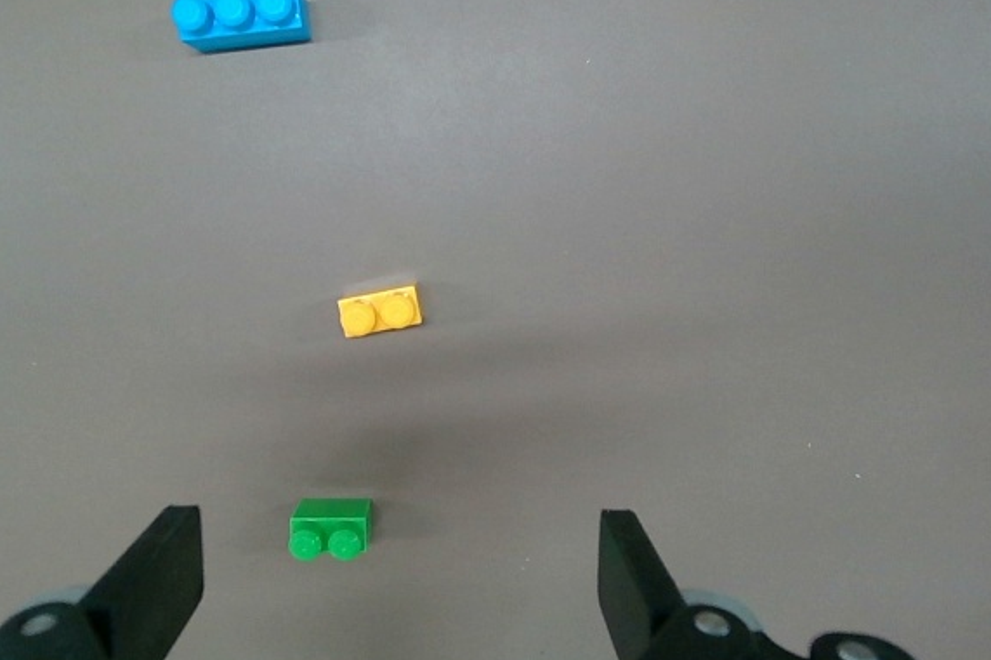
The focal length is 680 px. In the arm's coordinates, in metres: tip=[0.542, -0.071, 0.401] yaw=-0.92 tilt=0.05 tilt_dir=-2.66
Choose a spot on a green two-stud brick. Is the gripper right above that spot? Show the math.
Green two-stud brick: at (334, 527)
Going straight down, the gripper lands at: (438, 278)
Error right in the picture ≈ -0.091 m
Error up in the picture ≈ -0.202 m
Picture right, in the arm's axes = (cos(yaw), sin(yaw)) = (cos(-0.92), sin(-0.92)) = (0.606, -0.796)
Picture up, in the arm's axes = (-sin(yaw), cos(yaw)) = (0.796, 0.606)
Move = error right × picture right + error up × picture up = -0.091 × (0.606, -0.796) + (-0.202) × (0.796, 0.606) = (-0.216, -0.050) m
New position = tip + move = (0.542, -0.071) + (-0.216, -0.050) = (0.326, -0.121) m
Length of the move = √((-0.216)² + (-0.050)²) = 0.222 m
Lined up (within 0.02 m)? 0.222 ≥ 0.02, so no
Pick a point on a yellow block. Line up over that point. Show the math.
Yellow block: at (389, 310)
Going straight down, the gripper lands at: (438, 278)
Error right in the picture ≈ -0.038 m
Error up in the picture ≈ -0.019 m
Picture right, in the arm's axes = (cos(yaw), sin(yaw)) = (cos(-0.92), sin(-0.92)) = (0.606, -0.796)
Picture up, in the arm's axes = (-sin(yaw), cos(yaw)) = (0.796, 0.606)
Move = error right × picture right + error up × picture up = -0.038 × (0.606, -0.796) + (-0.019) × (0.796, 0.606) = (-0.038, 0.019) m
New position = tip + move = (0.542, -0.071) + (-0.038, 0.019) = (0.504, -0.052) m
Length of the move = √((-0.038)² + 0.019²) = 0.042 m
Already lined up (within 0.02 m)? 0.042 ≥ 0.02, so no
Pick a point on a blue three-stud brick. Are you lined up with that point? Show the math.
Blue three-stud brick: at (229, 19)
Going straight down, the gripper lands at: (438, 278)
Error right in the picture ≈ -0.150 m
Error up in the picture ≈ 0.204 m
Picture right, in the arm's axes = (cos(yaw), sin(yaw)) = (cos(-0.92), sin(-0.92)) = (0.606, -0.796)
Picture up, in the arm's axes = (-sin(yaw), cos(yaw)) = (0.796, 0.606)
Move = error right × picture right + error up × picture up = -0.150 × (0.606, -0.796) + 0.204 × (0.796, 0.606) = (0.071, 0.243) m
New position = tip + move = (0.542, -0.071) + (0.071, 0.243) = (0.613, 0.172) m
Length of the move = √(0.071² + 0.243²) = 0.253 m
Lined up (within 0.02 m)? 0.253 ≥ 0.02, so no
